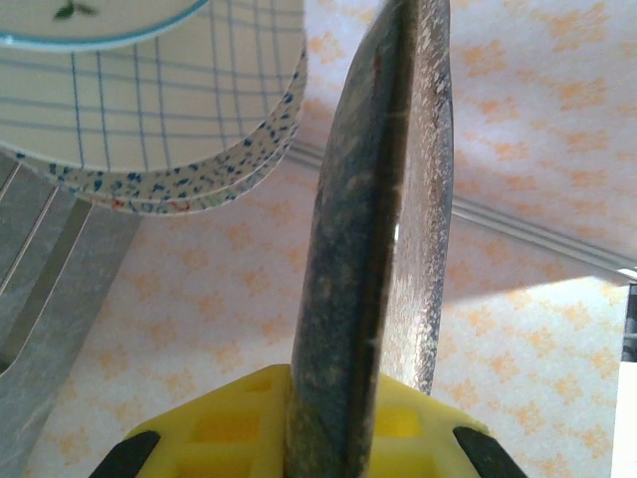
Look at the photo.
Can you tell me whether the point at (62, 388) or the point at (161, 309) is closer to the camera?
[a] the point at (62, 388)
[b] the point at (161, 309)
a

What distance separates the point at (173, 75) from the camera?
[a] 509 mm
[b] 1099 mm
[c] 236 mm
c

Estimate the distance between the camera and the point at (24, 334).
[a] 568 mm
[b] 1115 mm
[c] 289 mm
c

At what distance from the camera does the point at (512, 263) appear?
[a] 1512 mm
[b] 779 mm
[c] 2938 mm
b

